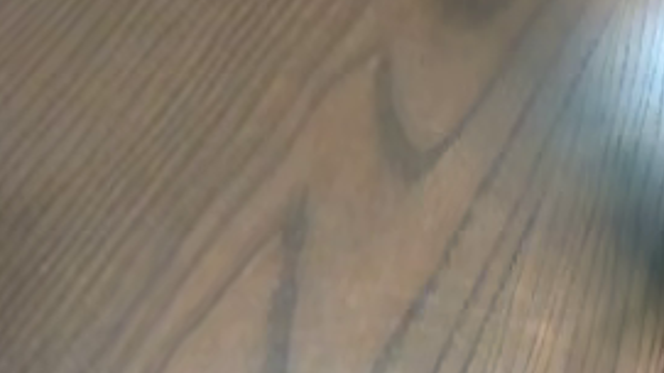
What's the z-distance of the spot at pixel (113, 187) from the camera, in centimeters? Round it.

29 centimeters

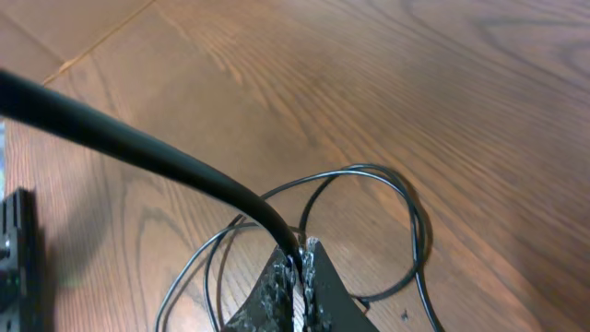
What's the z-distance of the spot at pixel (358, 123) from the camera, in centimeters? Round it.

34 centimeters

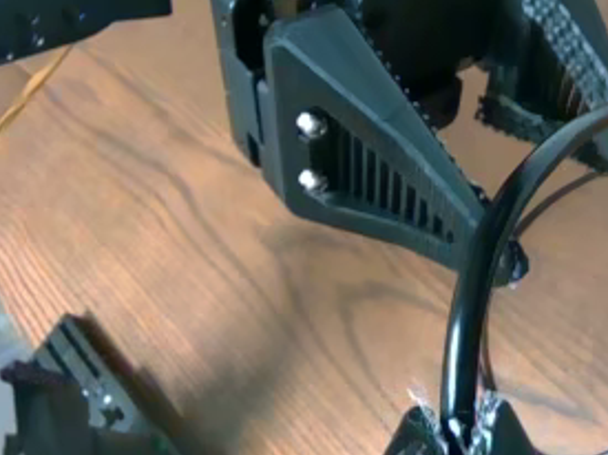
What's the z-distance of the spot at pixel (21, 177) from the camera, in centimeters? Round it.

90 centimeters

